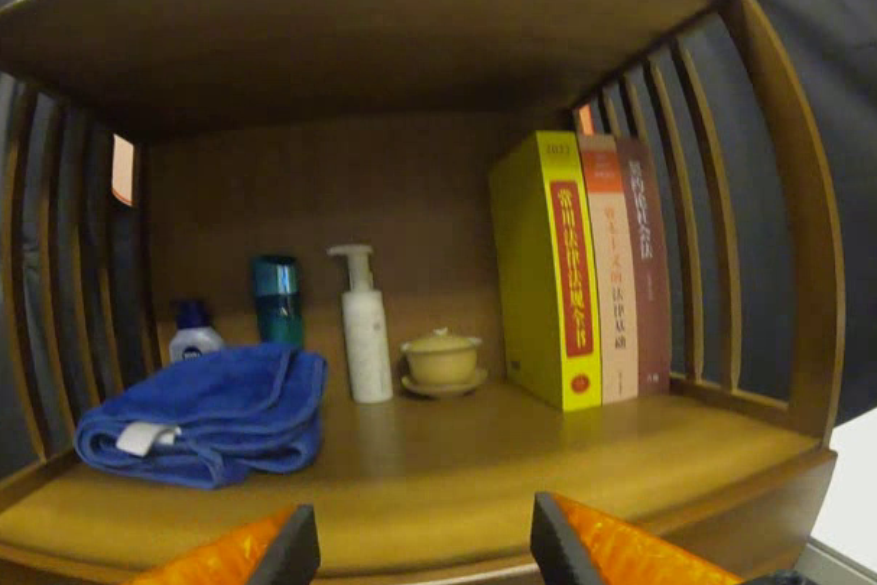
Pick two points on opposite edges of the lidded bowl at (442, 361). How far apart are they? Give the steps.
Actual size: about 8.0 cm
Edge pixels: (400, 363), (478, 363)
Size in the image = 478 - 400 = 78 px
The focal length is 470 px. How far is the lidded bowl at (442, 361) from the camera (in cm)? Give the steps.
Distance = focal length * actual size / size in the image = 470 * 8.0 / 78 = 48.2 cm
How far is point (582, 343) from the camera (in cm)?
39.0
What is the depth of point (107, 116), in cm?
37.5
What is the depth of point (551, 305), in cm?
40.2
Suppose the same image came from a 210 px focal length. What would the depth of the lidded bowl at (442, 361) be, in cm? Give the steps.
Distance = focal length * actual size / size in the image = 210 * 8.0 / 78 = 21.5 cm
